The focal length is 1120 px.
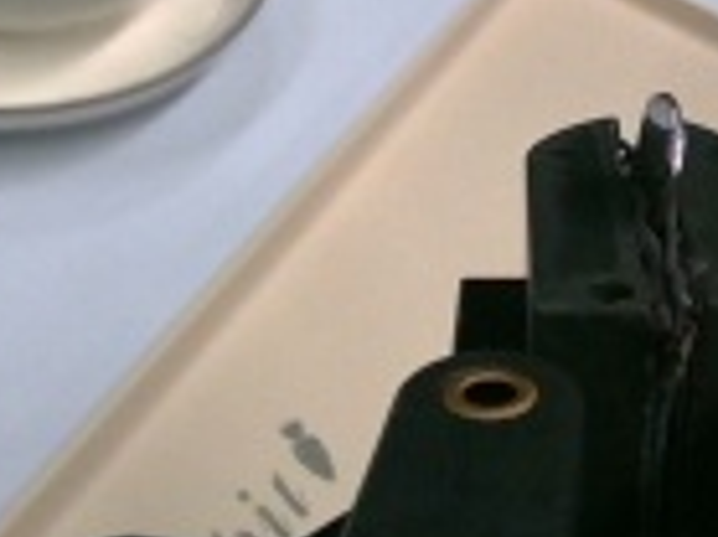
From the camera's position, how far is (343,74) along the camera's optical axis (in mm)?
403

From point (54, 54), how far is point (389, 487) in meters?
0.333

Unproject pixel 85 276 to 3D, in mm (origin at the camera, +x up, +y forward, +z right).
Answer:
(-2, 336, -77)

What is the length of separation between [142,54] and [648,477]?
1.065 ft

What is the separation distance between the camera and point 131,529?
0.290m

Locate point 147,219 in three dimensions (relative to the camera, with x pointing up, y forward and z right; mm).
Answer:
(15, 351, -63)

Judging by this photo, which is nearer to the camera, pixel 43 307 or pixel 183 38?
pixel 43 307

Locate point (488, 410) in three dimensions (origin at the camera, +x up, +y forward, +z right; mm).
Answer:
(-9, 73, 9)

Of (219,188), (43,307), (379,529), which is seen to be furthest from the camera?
(219,188)

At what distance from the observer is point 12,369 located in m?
0.314

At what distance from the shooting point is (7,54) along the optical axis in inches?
14.48

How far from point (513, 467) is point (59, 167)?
0.311 m

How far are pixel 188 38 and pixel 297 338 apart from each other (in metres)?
0.116

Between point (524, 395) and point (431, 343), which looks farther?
point (431, 343)

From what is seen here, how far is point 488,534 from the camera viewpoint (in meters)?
0.062

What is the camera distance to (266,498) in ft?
0.985

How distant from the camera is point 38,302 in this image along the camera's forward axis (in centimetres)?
32.8

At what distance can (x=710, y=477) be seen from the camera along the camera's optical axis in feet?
0.265

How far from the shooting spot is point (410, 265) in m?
0.353

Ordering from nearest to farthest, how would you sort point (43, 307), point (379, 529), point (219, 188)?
1. point (379, 529)
2. point (43, 307)
3. point (219, 188)

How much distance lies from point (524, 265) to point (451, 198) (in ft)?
0.112
